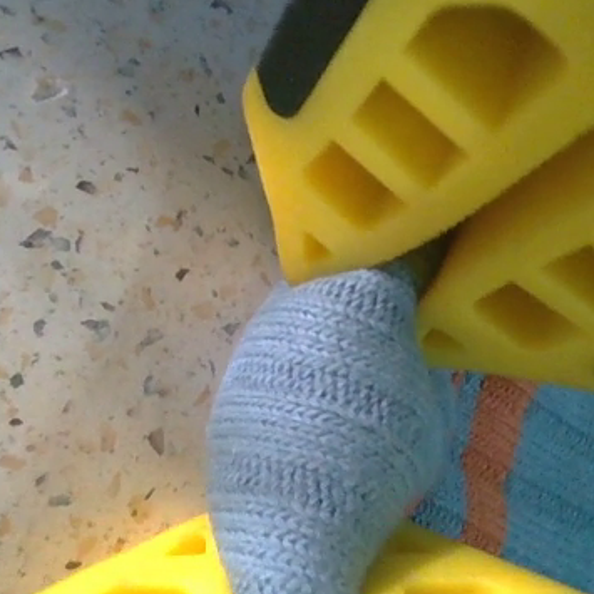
which direction should the robot hand go, and how much, to face the grey-blue knitted sock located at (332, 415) straight on
Reply in plain English.
Answer: 3 mm to the right and 30 mm up, then it's aligned.
i need the depth for the grey-blue knitted sock
Tell me briefly.
Answer: 71 mm or so.
